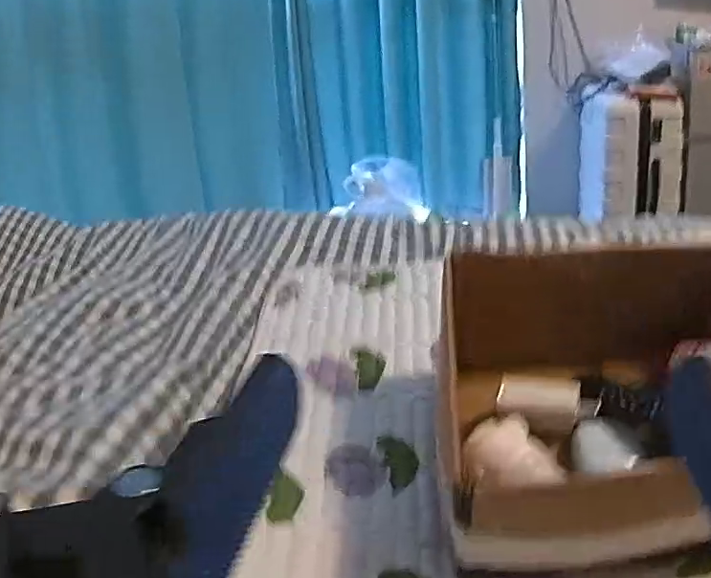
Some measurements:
Do you think point (x=46, y=222) or point (x=376, y=49) is closer to the camera? point (x=46, y=222)
Say the depth of point (x=578, y=64). 6.2ft
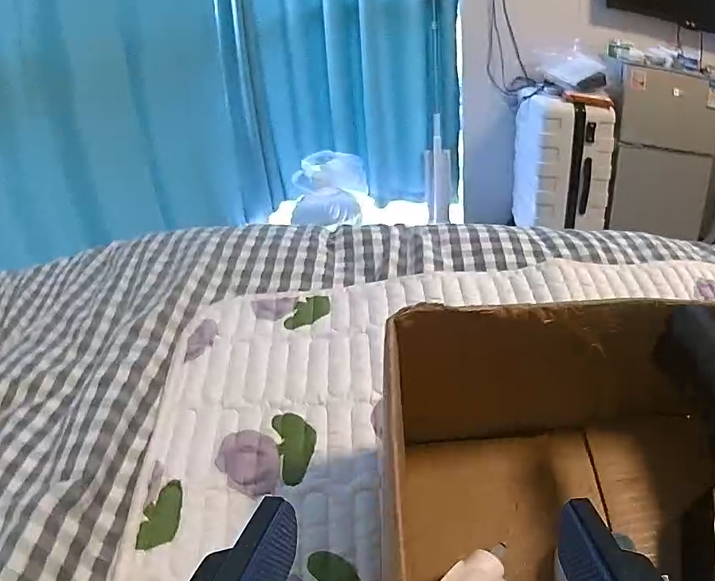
Do you think point (x=697, y=112) or point (x=436, y=346) is closer to the camera? point (x=436, y=346)
Say the depth of point (x=405, y=1). 5.7ft
